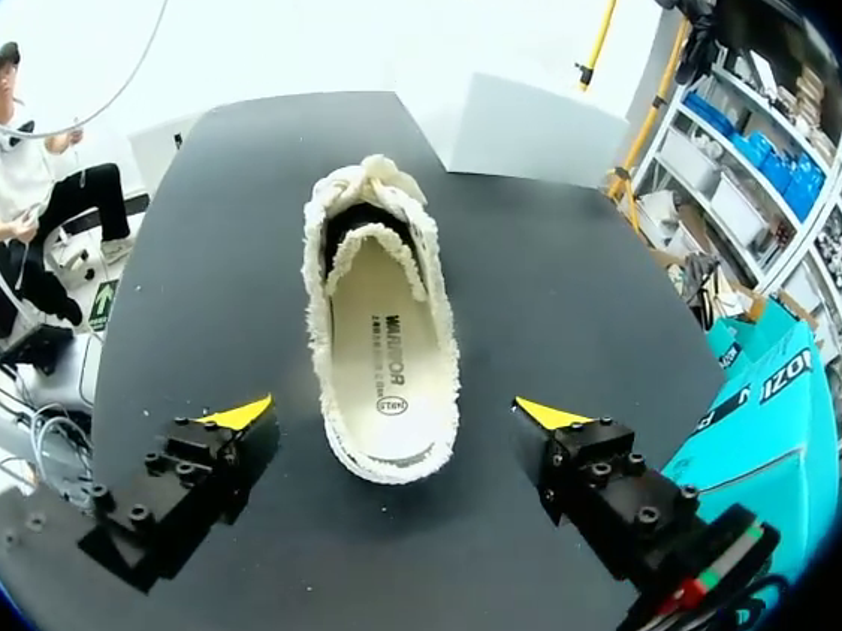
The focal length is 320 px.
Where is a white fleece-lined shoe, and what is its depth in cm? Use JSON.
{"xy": [380, 311], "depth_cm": 21.4}
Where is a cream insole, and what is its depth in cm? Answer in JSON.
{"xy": [392, 391], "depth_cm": 17.7}
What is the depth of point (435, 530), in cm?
14.7
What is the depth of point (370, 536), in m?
0.141
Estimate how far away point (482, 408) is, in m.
0.201
